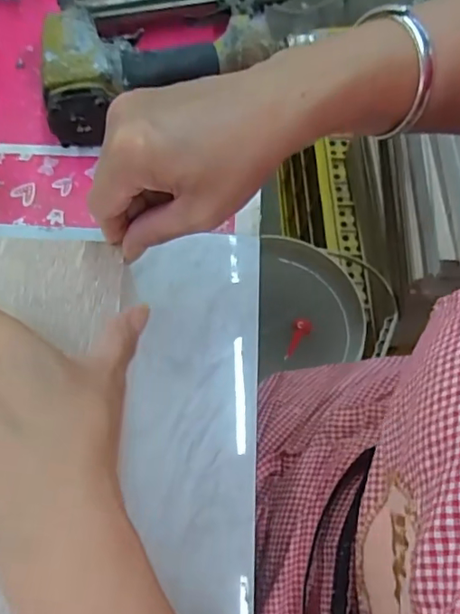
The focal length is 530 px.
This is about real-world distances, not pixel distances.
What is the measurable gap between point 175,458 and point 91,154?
0.911 feet

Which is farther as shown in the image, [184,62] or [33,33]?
[33,33]

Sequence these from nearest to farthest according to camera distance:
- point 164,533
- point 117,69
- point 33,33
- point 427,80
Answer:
point 427,80, point 164,533, point 117,69, point 33,33

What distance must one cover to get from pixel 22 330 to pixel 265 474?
25.4 centimetres

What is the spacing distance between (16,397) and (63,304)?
0.327ft

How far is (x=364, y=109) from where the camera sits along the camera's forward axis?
287mm

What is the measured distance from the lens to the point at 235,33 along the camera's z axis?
452 millimetres

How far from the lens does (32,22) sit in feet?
1.73

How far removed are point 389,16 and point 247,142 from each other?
10.2 cm

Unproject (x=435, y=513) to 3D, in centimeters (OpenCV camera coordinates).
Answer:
(7.2, 7.3, 18.8)

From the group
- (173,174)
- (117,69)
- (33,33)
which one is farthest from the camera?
(33,33)

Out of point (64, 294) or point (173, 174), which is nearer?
point (173, 174)

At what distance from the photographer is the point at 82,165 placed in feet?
1.50

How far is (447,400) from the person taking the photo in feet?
0.68

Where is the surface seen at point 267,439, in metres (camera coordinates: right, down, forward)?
(0.030, 0.108, 0.427)

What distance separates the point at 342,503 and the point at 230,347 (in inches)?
5.20

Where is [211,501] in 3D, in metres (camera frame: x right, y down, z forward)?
(-0.013, 0.132, 0.349)

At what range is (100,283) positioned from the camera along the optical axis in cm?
30.8

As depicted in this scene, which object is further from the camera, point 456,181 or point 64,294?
point 456,181

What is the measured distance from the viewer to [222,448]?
0.37 metres

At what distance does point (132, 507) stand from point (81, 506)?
0.15 metres

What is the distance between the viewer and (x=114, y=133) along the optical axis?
0.26 meters

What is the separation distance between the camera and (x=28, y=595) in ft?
0.55
